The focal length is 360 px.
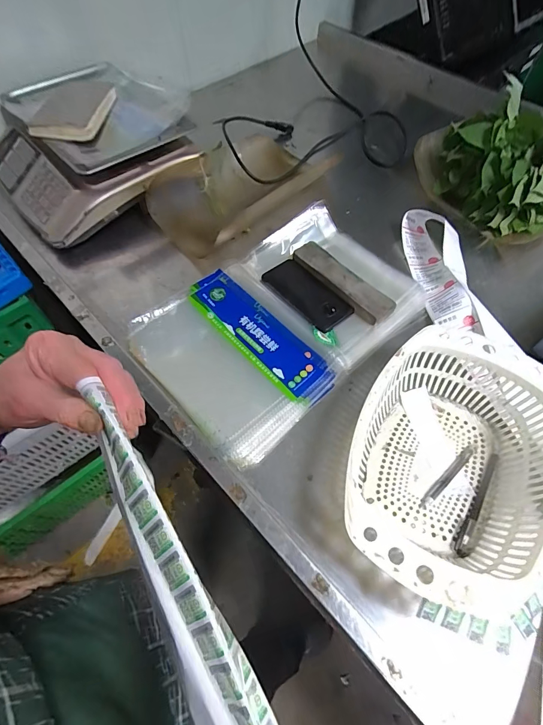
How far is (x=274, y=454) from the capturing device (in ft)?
1.592

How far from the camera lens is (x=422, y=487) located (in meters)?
0.456

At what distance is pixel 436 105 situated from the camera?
3.616 feet

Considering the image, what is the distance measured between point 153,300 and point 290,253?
256 mm

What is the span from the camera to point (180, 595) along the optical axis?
210 mm

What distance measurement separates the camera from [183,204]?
2.247 ft

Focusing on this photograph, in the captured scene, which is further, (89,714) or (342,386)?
(342,386)

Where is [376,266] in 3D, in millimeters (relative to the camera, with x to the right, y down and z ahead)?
(189, -171, 657)

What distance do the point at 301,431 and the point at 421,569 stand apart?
0.710ft

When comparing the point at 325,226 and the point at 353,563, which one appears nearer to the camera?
the point at 353,563

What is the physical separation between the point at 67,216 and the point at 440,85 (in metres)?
1.087

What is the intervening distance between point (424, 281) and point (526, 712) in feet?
1.875

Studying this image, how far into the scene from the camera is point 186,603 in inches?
8.16

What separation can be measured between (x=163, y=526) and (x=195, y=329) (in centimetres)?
38.0

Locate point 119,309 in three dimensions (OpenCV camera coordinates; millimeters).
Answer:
(-247, -86, 594)

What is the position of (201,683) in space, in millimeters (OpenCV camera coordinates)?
(-39, 180, 201)

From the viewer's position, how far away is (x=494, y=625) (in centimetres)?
31.3

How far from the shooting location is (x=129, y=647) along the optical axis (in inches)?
14.66

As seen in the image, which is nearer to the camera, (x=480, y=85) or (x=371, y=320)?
(x=371, y=320)

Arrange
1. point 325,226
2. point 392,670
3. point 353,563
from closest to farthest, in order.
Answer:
1. point 392,670
2. point 353,563
3. point 325,226

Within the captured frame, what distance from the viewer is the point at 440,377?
0.506 meters

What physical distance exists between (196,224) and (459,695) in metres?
0.740

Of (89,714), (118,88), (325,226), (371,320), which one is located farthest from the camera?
(118,88)
